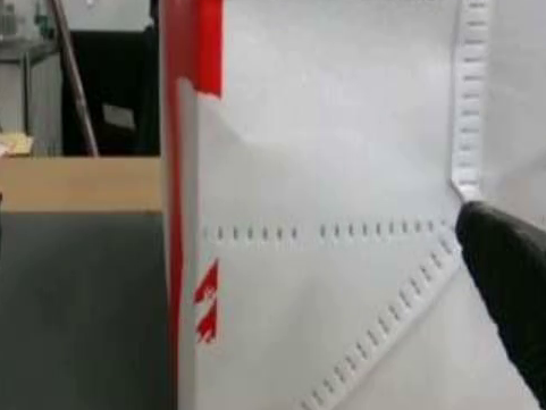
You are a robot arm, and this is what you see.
Work out how far the point at [396, 194] is from the camera's viewpoint. I need it in centimetres.
18.4
What is the Euclidean distance between the point at [393, 242] and the point at [229, 267] (centimetres)?
5.2
At what distance from the camera does the point at [535, 311] appear (centimetres)?
10.5
Report the depth value at the point at [320, 136]. I need it in centimetres.
17.5
Distance of the point at [393, 242] from the lens (centimetres)?
18.6
